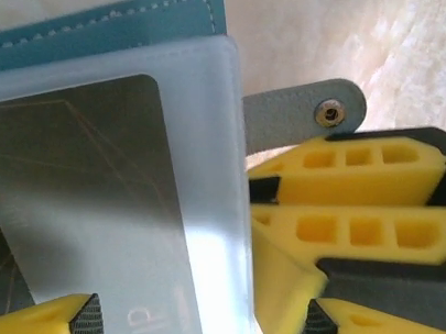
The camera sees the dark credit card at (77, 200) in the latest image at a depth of 8.9cm.
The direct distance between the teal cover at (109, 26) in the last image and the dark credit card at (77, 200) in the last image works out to 3.8cm.
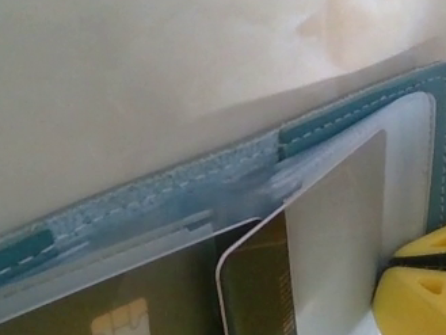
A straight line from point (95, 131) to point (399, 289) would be 7.7cm long.
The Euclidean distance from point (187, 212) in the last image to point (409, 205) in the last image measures 6.9cm.
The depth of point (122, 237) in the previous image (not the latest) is 9.5cm.
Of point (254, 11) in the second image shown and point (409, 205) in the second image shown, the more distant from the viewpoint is point (409, 205) in the second image shown.
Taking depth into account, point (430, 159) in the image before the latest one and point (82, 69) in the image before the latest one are 10.1cm apart.
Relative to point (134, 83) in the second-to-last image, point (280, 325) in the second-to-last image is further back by 3.1cm.
